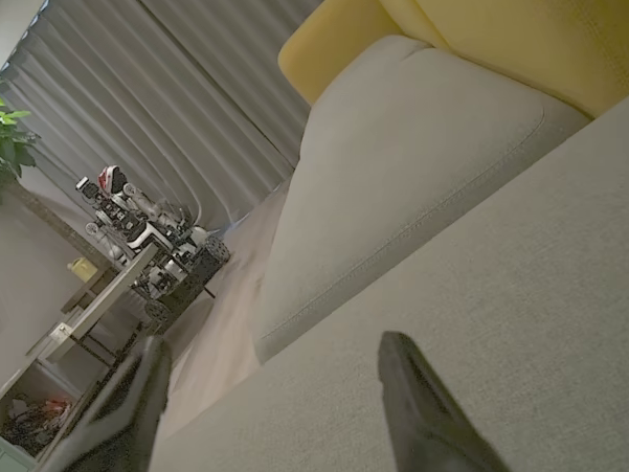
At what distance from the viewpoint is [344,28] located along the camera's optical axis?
7.883 feet

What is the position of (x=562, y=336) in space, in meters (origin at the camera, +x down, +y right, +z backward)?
(0.053, 0.128, -0.278)

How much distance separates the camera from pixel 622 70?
1.779ft

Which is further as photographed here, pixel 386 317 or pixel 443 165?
pixel 443 165

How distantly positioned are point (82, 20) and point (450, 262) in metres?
3.380

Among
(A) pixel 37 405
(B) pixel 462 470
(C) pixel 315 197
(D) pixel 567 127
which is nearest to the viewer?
(B) pixel 462 470

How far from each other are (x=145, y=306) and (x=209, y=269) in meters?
0.485

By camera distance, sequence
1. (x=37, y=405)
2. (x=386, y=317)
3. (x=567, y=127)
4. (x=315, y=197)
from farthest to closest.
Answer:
(x=37, y=405), (x=315, y=197), (x=567, y=127), (x=386, y=317)

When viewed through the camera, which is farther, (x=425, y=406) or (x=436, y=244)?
(x=436, y=244)

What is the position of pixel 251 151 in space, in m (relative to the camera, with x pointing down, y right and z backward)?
(-0.551, -0.408, -3.376)

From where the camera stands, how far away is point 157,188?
3485mm

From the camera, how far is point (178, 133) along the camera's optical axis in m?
3.343

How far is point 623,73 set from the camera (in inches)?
21.35

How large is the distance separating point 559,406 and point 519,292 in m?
0.092

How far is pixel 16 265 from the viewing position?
2699 millimetres

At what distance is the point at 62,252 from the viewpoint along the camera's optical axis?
2.996 metres

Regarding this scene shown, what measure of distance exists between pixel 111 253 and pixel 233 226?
0.973m

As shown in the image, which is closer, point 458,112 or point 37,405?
point 458,112

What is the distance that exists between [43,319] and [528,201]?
9.152 ft

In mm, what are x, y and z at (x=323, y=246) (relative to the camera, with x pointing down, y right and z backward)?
(16, 14, -770)

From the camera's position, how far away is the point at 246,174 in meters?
3.430

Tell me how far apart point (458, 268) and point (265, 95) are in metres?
3.014

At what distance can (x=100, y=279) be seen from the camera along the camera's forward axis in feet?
9.391
